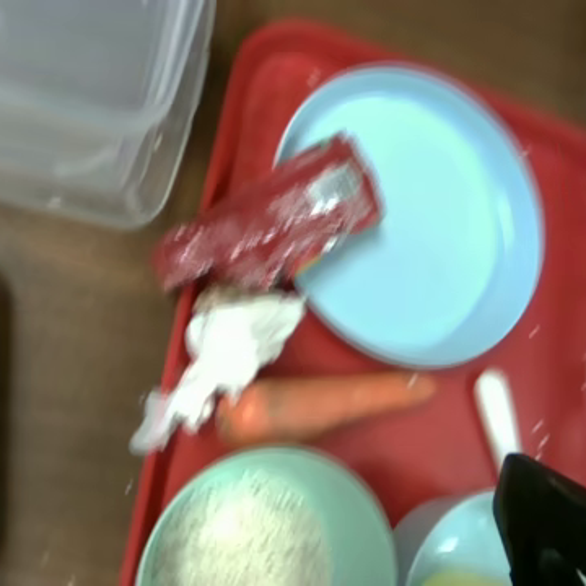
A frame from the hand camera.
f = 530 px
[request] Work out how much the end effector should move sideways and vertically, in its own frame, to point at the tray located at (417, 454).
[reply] right by 10.3 centimeters; down by 14.9 centimeters
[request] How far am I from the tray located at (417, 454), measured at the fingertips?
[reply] approx. 24.6 centimeters
